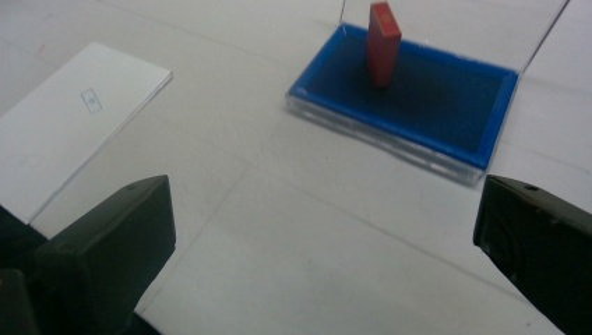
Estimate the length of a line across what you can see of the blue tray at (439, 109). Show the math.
True span ≈ 13.1 cm
Edges: (310, 63), (498, 129)
Span in the image = √((498 - 310)² + (129 - 63)²) = 199 px
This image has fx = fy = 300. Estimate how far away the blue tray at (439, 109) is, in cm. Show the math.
Distance = focal length · true span / span in the image = 300 · 13.1 / 199 = 19.7 cm
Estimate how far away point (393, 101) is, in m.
0.202
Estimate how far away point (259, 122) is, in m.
0.224
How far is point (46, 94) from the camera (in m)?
0.264
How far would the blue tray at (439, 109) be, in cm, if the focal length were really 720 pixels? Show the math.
Distance = focal length · true span / span in the image = 720 · 13.1 / 199 = 47.4 cm
